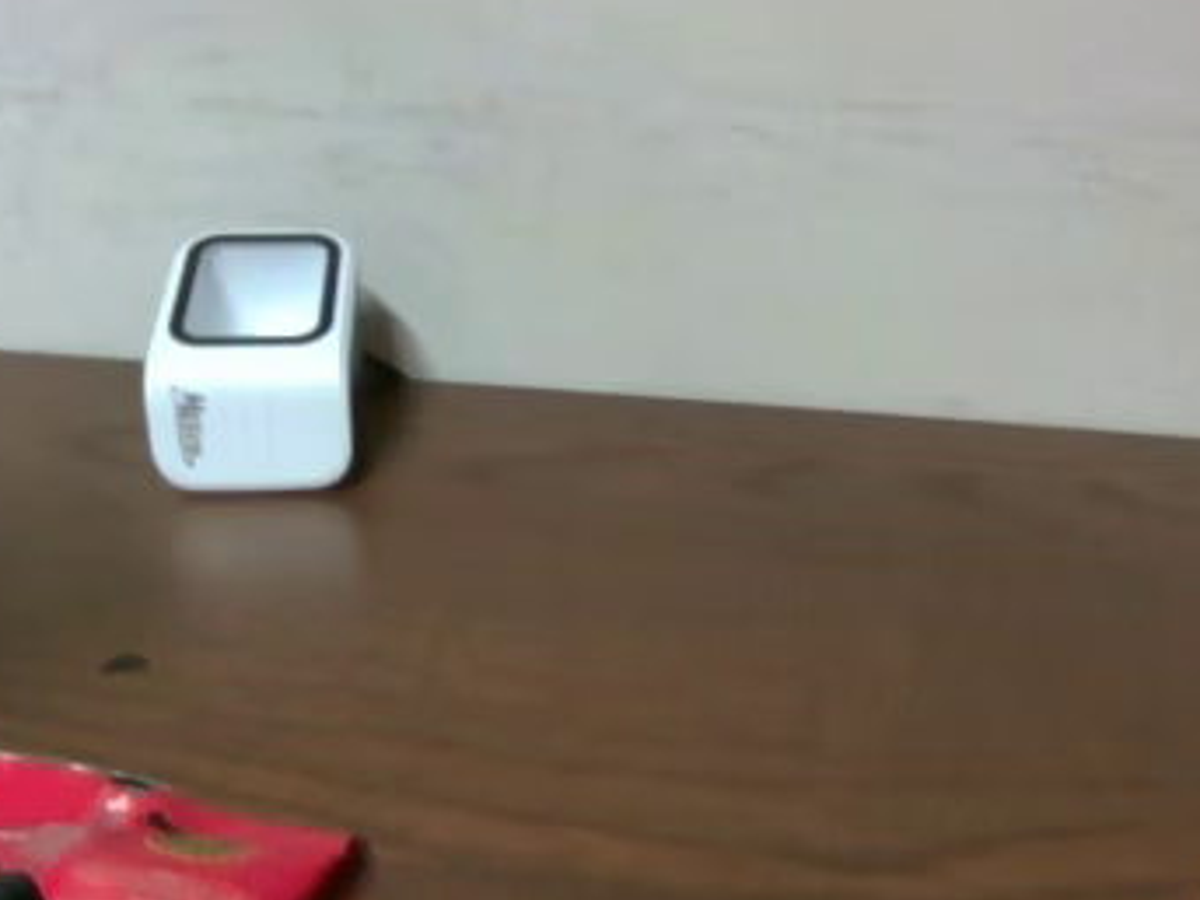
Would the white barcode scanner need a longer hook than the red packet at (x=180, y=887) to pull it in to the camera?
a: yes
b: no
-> a: yes
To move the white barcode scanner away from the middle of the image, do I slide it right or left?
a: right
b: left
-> b: left
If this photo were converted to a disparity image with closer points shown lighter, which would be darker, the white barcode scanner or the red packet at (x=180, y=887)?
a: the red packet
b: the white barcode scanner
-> b: the white barcode scanner
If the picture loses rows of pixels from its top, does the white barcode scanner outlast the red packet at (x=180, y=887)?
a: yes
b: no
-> b: no
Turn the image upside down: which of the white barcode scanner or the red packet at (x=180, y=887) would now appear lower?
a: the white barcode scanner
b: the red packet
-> a: the white barcode scanner
